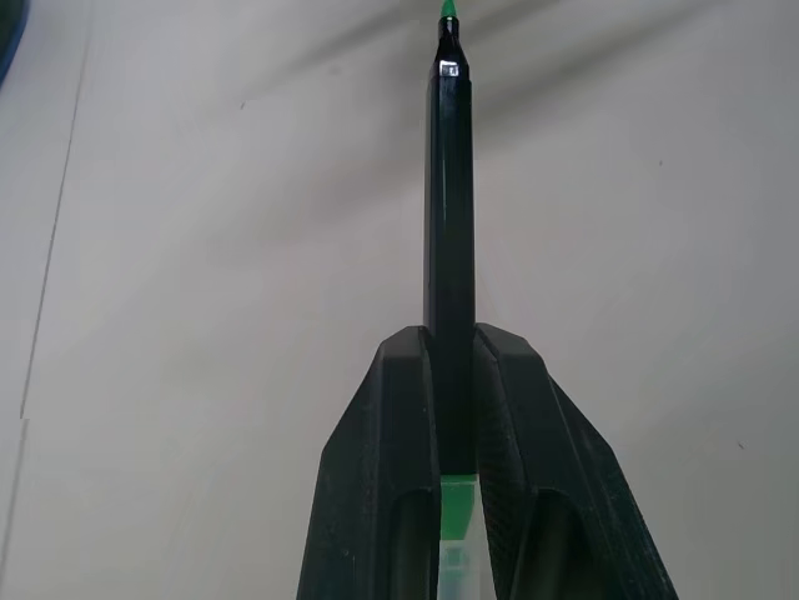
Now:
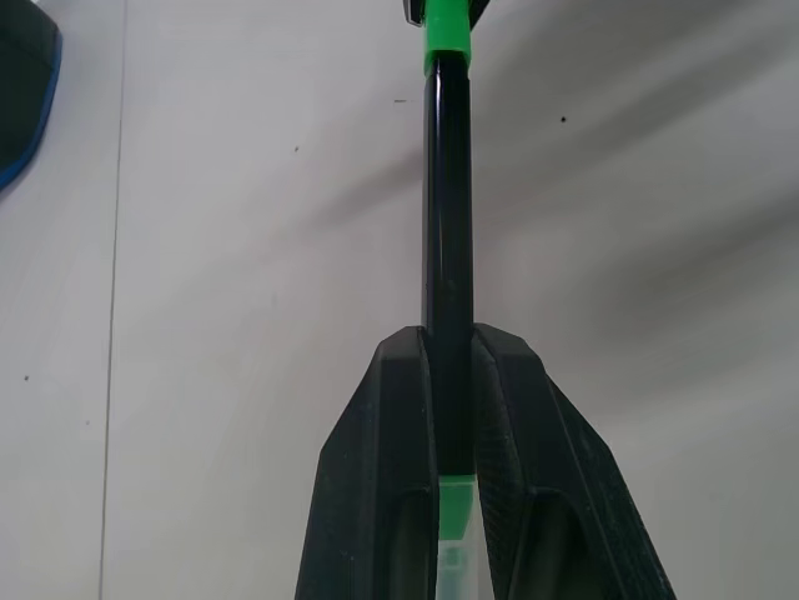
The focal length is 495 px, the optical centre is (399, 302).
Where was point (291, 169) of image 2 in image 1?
[238, 109]
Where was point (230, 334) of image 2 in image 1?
[166, 245]
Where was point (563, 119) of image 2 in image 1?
hidden
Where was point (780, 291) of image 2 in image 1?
[605, 197]
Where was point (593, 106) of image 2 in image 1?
[489, 63]
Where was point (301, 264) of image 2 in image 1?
[237, 186]
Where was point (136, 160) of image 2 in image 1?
[93, 102]
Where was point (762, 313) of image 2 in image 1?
[590, 213]
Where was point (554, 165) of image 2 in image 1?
hidden
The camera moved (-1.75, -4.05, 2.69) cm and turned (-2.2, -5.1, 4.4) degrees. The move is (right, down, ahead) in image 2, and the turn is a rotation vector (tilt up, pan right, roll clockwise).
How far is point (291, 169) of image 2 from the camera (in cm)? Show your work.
Same point in image 1: (238, 109)
Lens distortion: small
With the camera's turn undone = (238, 109) rotated by (2.2, 5.1, -4.4) degrees = (269, 103)
Disparity in y = 103 - 169 = -66 px
Pixels from centre = 103 - 302 = -199 px
Depth = (focal length * move down - pixels from centre * move ahead) / disparity = (495 * (-4.05) - (-199) * 2.69) / (-66) = (-2004.75 - (-535.31)) / (-66) = -1469.44 / (-66) = 22.3 cm
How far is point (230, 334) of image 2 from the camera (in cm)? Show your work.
Same point in image 1: (166, 245)
Lens distortion: small
With the camera's turn undone = (166, 245) rotated by (2.2, 5.1, -4.4) degrees = (213, 244)
Disparity in y = 244 - 334 = -90 px
Pixels from centre = 244 - 302 = -58 px
Depth = (focal length * move down - pixels from centre * move ahead) / disparity = (495 * (-4.05) - (-58) * 2.69) / (-90) = (-2004.75 - (-156.02)) / (-90) = -1848.73 / (-90) = 20.5 cm
